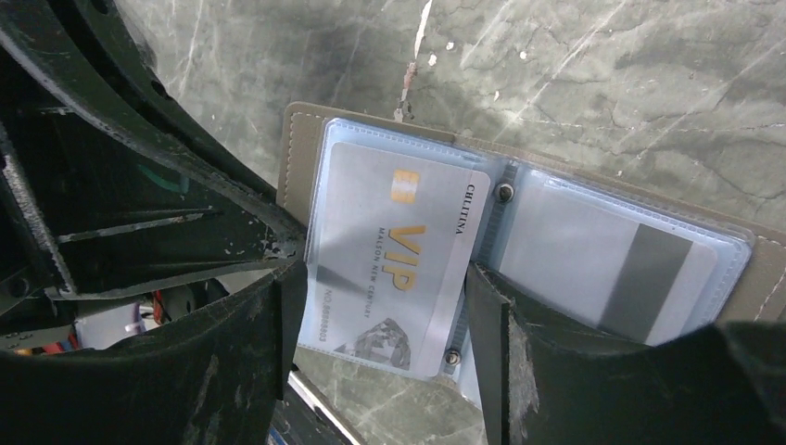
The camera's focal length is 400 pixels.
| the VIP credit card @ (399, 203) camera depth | 13.3 cm |
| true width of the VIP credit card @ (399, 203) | 5.5 cm |
